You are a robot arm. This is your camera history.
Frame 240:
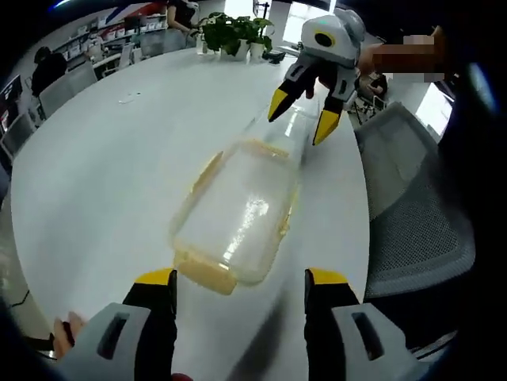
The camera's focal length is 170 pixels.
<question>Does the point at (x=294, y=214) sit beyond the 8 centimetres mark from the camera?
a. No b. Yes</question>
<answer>b</answer>
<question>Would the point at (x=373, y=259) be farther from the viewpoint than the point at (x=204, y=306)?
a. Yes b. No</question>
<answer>a</answer>
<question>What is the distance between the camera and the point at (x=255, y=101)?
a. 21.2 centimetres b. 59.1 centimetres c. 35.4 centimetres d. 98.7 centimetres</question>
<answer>c</answer>
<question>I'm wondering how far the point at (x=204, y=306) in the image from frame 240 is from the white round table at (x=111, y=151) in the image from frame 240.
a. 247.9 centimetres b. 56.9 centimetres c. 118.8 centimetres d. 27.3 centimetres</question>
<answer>d</answer>
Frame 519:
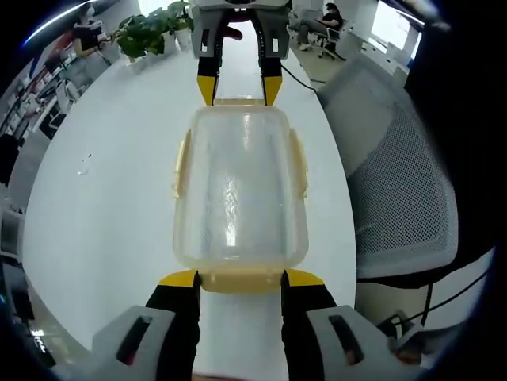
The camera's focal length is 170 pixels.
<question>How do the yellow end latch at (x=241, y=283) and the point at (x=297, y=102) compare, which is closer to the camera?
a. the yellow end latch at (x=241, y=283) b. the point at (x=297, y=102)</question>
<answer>a</answer>
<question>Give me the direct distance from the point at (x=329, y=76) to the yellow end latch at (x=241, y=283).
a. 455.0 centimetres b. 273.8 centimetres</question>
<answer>b</answer>
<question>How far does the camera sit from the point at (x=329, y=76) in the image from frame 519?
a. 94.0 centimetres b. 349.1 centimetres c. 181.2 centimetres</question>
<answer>c</answer>
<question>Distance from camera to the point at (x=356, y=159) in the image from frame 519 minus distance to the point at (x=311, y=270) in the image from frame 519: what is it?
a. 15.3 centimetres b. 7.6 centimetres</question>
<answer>b</answer>
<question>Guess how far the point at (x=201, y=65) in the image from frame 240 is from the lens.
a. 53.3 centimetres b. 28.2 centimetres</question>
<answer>a</answer>
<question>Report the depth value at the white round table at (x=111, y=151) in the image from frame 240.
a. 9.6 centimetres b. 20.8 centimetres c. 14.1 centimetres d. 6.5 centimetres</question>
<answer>b</answer>
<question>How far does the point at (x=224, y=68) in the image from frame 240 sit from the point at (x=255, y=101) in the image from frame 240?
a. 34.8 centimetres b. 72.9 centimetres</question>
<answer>a</answer>
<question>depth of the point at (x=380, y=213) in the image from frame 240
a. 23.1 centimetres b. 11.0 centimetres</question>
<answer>a</answer>
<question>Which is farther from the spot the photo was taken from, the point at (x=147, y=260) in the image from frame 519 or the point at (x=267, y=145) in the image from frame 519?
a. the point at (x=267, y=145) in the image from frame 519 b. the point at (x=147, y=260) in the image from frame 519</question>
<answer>b</answer>
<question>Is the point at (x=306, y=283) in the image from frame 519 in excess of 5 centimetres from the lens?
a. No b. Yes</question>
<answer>b</answer>
